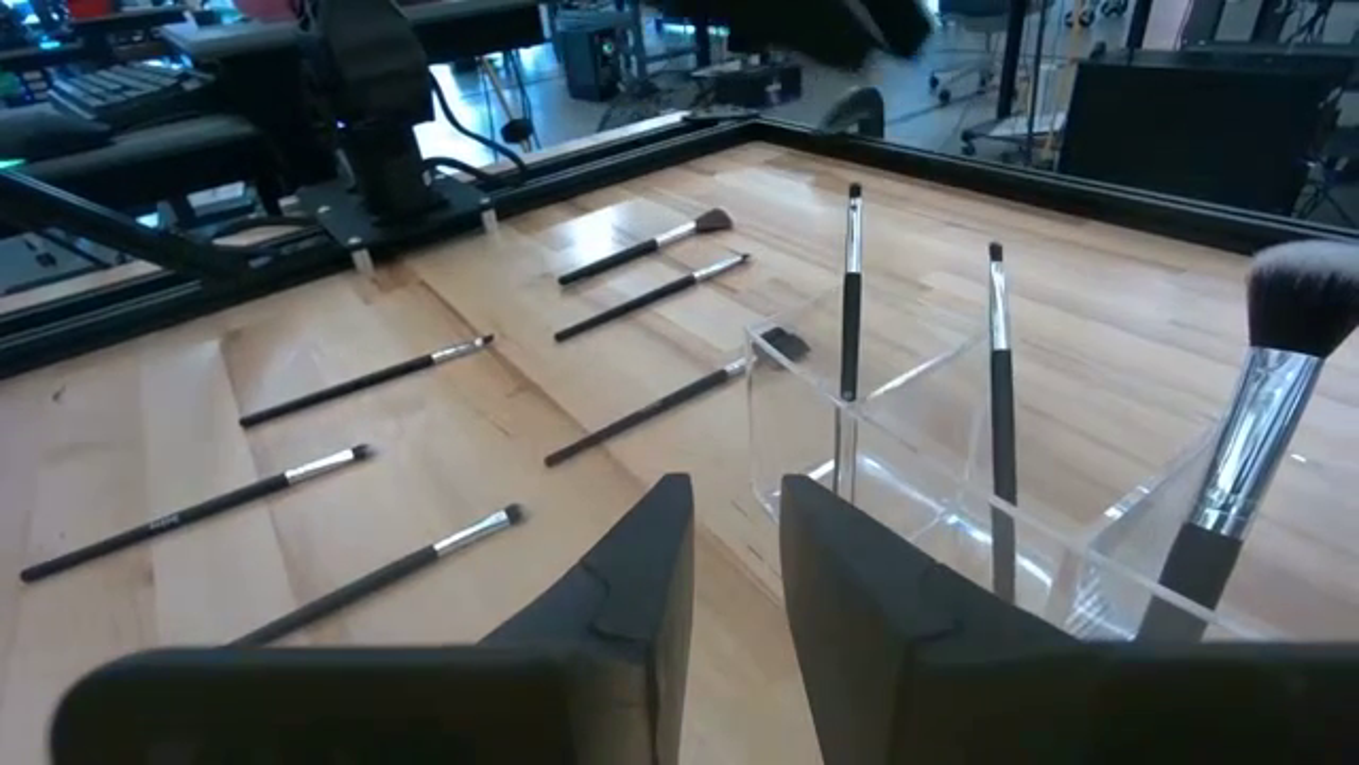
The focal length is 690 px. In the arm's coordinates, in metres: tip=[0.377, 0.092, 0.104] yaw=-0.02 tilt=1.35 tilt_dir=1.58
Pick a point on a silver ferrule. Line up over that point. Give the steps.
Silver ferrule: pixel (1281, 372)
Where the gripper would land: below the picture
Offset right in the picture ≈ 0.145 m
Offset up in the picture ≈ 0.071 m
Picture right, in the arm's axes = (cos(yaw), sin(yaw)) = (cos(-0.02), sin(-0.02)) = (1.000, -0.020)
Picture up, in the arm's axes = (-sin(yaw), cos(yaw)) = (0.020, 1.000)
Move = offset right × picture right + offset up × picture up = 0.145 × (1.000, -0.020) + 0.071 × (0.020, 1.000) = (0.146, 0.068) m
New position = tip + move = (0.377, 0.092) + (0.146, 0.068) = (0.523, 0.160) m
Distance to move = √(0.146² + 0.068²) = 0.161 m
Lined up before moving (within 0.02 m)? 0.161 ≥ 0.02, so no
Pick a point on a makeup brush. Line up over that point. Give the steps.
Makeup brush: pixel (1304, 273)
Where the gripper would land: below the picture
Offset right in the picture ≈ 0.152 m
Offset up in the picture ≈ 0.085 m
Picture right, in the arm's axes = (cos(yaw), sin(yaw)) = (cos(-0.02), sin(-0.02)) = (1.000, -0.020)
Picture up, in the arm's axes = (-sin(yaw), cos(yaw)) = (0.020, 1.000)
Move = offset right × picture right + offset up × picture up = 0.152 × (1.000, -0.020) + 0.085 × (0.020, 1.000) = (0.154, 0.082) m
New position = tip + move = (0.377, 0.092) + (0.154, 0.082) = (0.531, 0.174) m
Distance to move = √(0.154² + 0.082²) = 0.174 m
Lined up before moving (within 0.02 m)? 0.174 ≥ 0.02, so no
